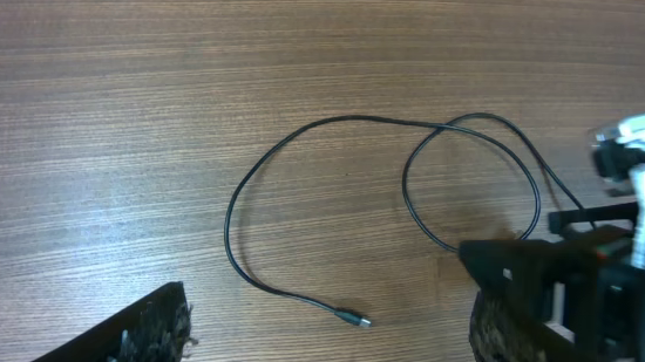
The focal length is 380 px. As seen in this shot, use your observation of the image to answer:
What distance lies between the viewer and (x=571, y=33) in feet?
1.262

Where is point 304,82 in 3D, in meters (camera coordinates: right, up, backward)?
(-0.016, 0.089, -0.342)

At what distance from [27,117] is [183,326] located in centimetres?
30.9

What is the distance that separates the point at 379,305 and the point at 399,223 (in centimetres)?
6.9

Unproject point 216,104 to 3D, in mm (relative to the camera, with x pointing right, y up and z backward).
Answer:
(-91, 66, -329)

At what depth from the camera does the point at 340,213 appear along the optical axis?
1.055 feet

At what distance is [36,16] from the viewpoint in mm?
328

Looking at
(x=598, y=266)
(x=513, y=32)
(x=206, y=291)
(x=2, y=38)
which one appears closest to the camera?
(x=598, y=266)

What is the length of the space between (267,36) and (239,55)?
3.2 centimetres

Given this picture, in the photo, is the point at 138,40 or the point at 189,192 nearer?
the point at 189,192

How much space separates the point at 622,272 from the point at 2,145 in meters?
0.429

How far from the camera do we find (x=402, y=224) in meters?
0.325

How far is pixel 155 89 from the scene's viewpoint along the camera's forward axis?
0.326 metres

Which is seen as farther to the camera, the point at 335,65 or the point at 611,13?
the point at 611,13

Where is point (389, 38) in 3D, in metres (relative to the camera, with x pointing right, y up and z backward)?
(0.065, 0.138, -0.360)

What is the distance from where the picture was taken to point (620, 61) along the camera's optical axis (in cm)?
38.4

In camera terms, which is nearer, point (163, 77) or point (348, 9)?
point (163, 77)

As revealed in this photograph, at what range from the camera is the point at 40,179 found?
0.992 ft

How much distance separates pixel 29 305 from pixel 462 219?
0.345 meters

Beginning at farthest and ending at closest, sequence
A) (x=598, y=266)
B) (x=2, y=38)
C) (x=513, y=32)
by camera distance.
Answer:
(x=513, y=32)
(x=2, y=38)
(x=598, y=266)

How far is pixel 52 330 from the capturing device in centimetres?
28.3

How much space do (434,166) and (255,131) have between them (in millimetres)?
161

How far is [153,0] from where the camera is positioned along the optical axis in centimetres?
34.2
